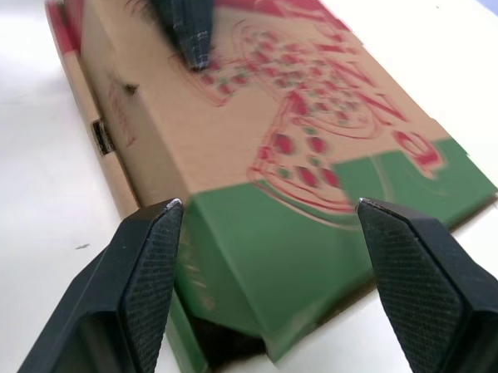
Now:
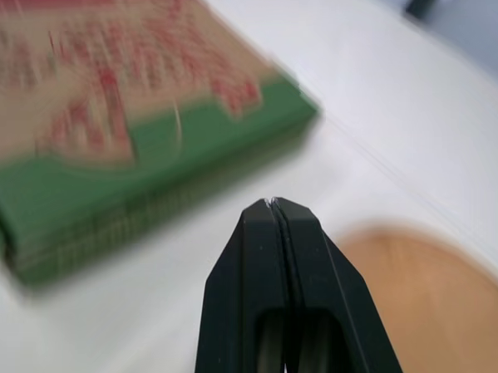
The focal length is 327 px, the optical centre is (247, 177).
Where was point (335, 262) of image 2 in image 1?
on the gripper
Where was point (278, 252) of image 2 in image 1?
on the gripper
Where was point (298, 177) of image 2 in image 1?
hidden
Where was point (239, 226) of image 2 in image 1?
on the gripper
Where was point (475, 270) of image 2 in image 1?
out of view
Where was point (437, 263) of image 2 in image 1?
out of view
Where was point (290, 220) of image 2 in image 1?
on the gripper
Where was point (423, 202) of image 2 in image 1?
out of view
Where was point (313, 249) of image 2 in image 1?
on the gripper
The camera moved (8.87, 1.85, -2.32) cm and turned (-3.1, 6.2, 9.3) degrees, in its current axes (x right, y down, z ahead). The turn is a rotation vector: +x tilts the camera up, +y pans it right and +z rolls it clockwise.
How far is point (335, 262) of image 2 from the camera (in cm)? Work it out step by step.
Same point in image 1: it moves with the camera, so can't triangulate
Estimated depth ~ 6.7 cm
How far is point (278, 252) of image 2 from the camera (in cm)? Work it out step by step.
Same point in image 1: it moves with the camera, so can't triangulate
Estimated depth ~ 6.8 cm
